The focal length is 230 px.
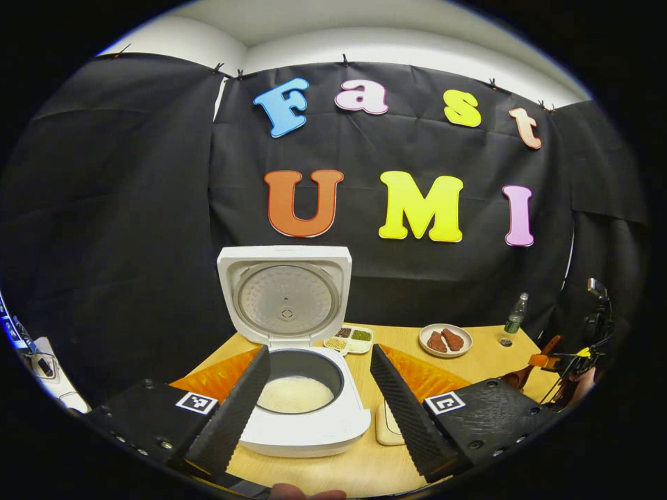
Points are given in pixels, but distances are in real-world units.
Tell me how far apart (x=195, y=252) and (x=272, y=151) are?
55.9 centimetres

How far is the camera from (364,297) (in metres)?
0.850

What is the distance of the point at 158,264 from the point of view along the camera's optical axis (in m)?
0.614

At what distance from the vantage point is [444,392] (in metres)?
0.075

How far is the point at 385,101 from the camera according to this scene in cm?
70.8

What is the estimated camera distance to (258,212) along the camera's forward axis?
2.743 ft

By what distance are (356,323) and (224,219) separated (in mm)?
741

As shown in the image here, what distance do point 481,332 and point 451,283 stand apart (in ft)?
0.867

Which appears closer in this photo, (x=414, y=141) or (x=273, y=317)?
(x=273, y=317)

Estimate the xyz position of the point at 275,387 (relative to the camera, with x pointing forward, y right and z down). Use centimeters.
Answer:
(36.8, -11.9, 32.5)

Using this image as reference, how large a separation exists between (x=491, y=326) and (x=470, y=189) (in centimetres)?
65.6

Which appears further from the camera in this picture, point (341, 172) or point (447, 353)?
point (341, 172)

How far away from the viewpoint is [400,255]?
0.819m

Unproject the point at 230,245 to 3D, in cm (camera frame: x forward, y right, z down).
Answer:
(87.3, -43.9, -2.3)

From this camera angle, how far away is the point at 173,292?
0.674 m

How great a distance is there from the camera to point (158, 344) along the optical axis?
1.909ft

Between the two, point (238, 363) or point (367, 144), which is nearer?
point (238, 363)
